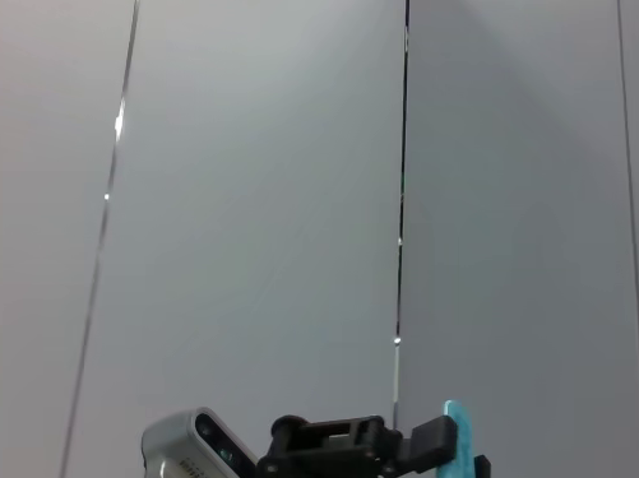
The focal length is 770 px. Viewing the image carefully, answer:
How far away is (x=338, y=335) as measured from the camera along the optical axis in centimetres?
100.3

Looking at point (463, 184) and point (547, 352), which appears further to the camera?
point (463, 184)

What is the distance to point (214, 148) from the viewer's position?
3.266 ft

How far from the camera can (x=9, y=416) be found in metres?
0.817

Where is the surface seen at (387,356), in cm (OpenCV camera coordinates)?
(9.0, 15.6, 102.5)

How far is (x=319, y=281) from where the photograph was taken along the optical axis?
3.316 ft

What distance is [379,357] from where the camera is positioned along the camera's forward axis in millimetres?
1020

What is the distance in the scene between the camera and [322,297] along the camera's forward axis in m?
1.007

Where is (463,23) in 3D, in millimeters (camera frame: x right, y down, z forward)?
(195, -293, 1042)

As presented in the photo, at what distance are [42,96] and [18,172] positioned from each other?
0.099 meters

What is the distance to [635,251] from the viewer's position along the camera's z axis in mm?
706

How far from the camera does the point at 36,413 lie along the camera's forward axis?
829mm

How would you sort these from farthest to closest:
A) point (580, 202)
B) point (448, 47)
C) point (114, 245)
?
1. point (448, 47)
2. point (114, 245)
3. point (580, 202)

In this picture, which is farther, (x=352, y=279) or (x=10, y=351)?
(x=352, y=279)

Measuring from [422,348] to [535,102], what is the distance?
0.338m

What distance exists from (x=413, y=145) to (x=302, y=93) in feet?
0.575

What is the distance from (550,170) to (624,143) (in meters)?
0.100
